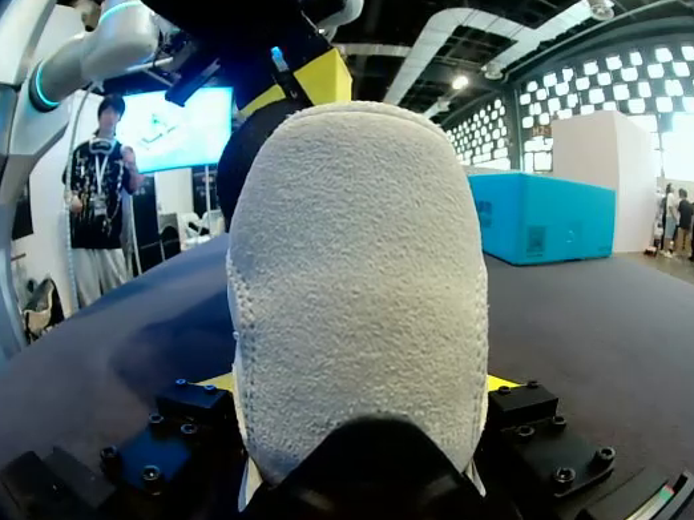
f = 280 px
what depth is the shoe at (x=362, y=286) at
58 millimeters

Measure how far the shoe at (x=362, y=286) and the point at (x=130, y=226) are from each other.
2456 millimeters

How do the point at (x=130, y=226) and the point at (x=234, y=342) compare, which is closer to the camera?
the point at (x=234, y=342)

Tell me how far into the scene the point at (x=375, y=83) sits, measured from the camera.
6102 millimeters

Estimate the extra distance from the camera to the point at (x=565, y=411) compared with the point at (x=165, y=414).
32 millimeters

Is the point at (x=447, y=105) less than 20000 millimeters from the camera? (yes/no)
yes

